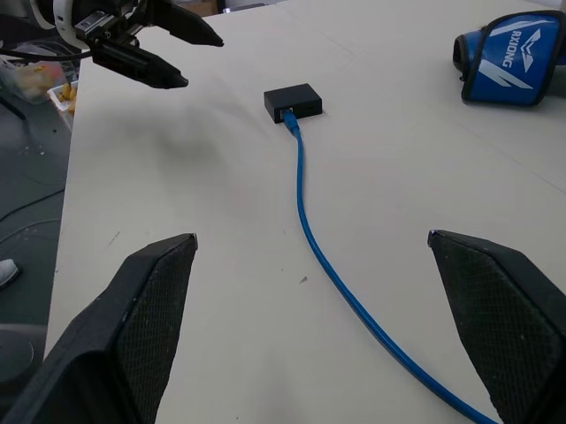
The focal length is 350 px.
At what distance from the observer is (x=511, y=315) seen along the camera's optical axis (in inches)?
2.65

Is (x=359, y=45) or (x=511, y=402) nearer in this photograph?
(x=511, y=402)

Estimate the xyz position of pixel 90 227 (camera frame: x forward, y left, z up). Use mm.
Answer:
(287, 154, -15)

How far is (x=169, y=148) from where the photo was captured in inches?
13.97

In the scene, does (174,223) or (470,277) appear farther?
(174,223)

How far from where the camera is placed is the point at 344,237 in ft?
0.84

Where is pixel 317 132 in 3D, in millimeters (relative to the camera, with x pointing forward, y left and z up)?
(357, -42, 79)

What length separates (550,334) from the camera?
0.06m

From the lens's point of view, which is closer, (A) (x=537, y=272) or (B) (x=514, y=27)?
(A) (x=537, y=272)

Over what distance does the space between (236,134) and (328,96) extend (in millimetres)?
126

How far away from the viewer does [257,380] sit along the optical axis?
185mm

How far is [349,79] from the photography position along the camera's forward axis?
0.44 m

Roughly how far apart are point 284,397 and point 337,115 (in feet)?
0.96

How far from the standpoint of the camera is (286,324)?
21.0 centimetres

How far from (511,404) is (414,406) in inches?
4.85

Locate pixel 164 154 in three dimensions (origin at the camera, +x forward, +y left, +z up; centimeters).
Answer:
(34.9, 11.3, 5.6)

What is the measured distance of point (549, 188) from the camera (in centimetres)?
27.9

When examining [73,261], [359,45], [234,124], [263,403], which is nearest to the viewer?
[263,403]

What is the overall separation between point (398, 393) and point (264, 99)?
1.039 feet

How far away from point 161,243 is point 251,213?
18.8 centimetres

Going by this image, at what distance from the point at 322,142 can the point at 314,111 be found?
0.176 feet

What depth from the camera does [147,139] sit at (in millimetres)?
372

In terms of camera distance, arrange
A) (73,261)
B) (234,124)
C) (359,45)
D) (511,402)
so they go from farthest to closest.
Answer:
(359,45), (234,124), (73,261), (511,402)
